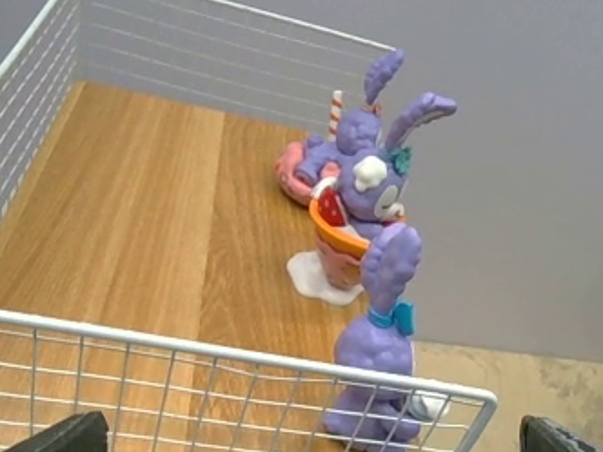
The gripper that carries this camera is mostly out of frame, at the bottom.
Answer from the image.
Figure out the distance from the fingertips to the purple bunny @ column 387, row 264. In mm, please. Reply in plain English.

Approximately 105 mm.

